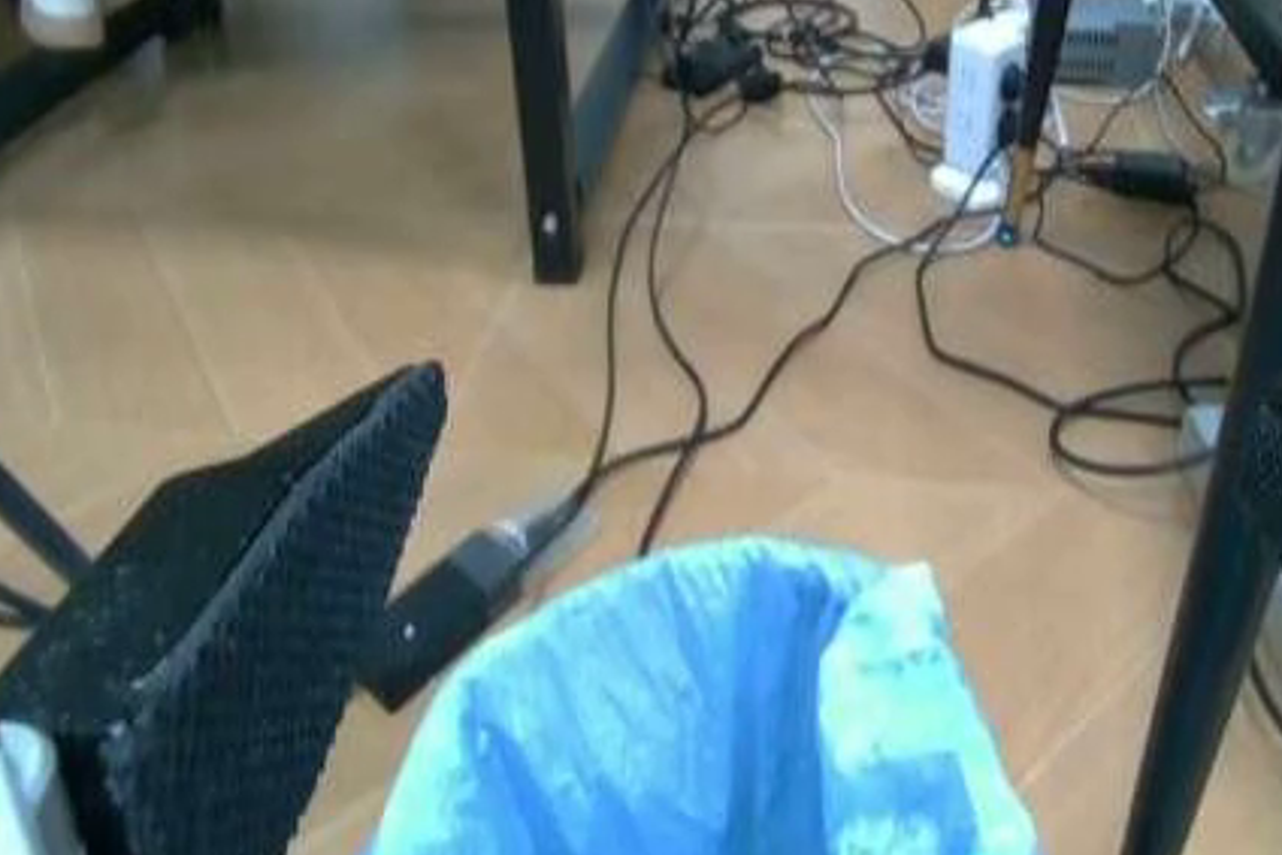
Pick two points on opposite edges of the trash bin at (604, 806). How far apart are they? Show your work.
True size ≈ 22.2 cm
Edge pixels: (377, 825), (1004, 775)
Apparent size = sqrt((1004 - 377)^2 + (825 - 775)^2) = 629 px
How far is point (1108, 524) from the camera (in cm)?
83.8
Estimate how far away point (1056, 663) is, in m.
0.73
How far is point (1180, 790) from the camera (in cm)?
47.5
